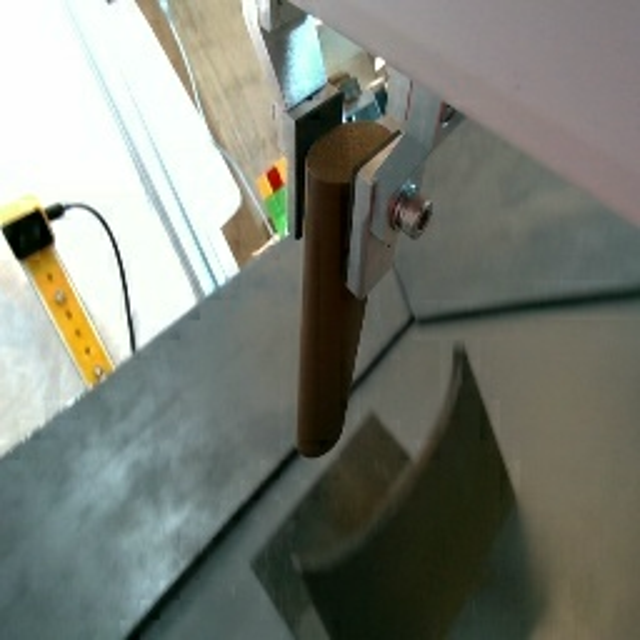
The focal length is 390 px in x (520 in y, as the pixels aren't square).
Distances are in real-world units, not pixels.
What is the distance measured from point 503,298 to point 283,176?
1.044 m

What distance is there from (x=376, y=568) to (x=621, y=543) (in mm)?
110

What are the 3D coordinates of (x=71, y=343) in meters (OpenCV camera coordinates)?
(-0.295, 0.019, 0.474)

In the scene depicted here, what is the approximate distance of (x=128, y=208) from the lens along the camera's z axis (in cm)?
54.7

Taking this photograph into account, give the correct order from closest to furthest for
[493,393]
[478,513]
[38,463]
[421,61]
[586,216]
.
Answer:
[421,61] → [478,513] → [493,393] → [586,216] → [38,463]

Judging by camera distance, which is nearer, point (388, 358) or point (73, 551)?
point (73, 551)

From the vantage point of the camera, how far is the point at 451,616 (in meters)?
0.187

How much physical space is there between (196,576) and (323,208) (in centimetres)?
31.1

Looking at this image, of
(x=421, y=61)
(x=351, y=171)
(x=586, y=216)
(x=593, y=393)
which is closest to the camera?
(x=421, y=61)

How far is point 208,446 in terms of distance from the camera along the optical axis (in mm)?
398

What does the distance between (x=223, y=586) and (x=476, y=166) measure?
1.354ft

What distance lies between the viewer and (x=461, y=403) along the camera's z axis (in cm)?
20.1

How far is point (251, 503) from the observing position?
0.375m

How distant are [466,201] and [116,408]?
42.6 centimetres

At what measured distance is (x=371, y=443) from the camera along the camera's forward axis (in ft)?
0.939

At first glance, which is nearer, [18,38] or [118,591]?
[118,591]

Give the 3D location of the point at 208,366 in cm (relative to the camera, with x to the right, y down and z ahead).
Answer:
(-11.9, 3.7, 45.0)

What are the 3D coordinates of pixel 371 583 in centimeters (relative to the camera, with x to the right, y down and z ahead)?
(2.5, 8.2, 16.4)

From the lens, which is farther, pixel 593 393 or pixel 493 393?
pixel 493 393

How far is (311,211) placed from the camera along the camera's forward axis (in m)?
0.128

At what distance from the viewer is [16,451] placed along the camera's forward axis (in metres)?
0.390

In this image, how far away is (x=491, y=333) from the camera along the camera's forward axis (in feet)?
1.215

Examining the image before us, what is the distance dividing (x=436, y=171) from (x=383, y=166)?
0.436m
